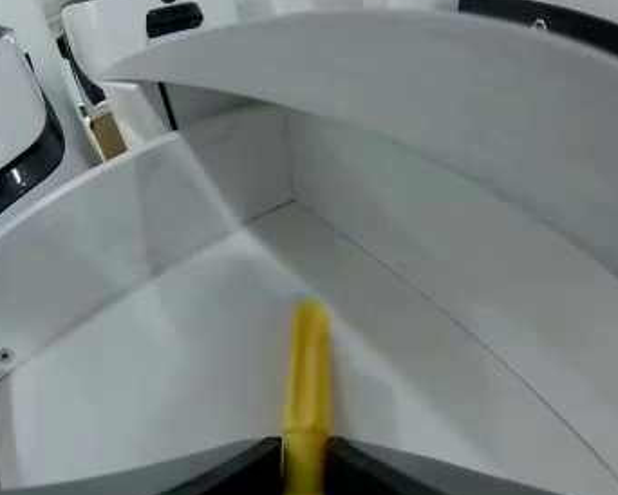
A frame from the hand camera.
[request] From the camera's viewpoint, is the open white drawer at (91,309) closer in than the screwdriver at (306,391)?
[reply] no
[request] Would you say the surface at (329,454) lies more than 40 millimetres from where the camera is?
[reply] yes
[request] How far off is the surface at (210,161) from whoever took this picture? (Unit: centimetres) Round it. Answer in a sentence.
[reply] The surface at (210,161) sits 16 centimetres from the camera.
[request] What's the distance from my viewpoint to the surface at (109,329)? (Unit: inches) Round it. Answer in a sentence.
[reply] The surface at (109,329) sits 5 inches from the camera.
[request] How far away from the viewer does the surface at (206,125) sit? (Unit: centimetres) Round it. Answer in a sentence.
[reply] Relative to the camera, the surface at (206,125) sits at a depth of 15 centimetres.
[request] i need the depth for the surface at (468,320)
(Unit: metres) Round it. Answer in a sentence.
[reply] The distance from the camera to the surface at (468,320) is 0.12 metres.
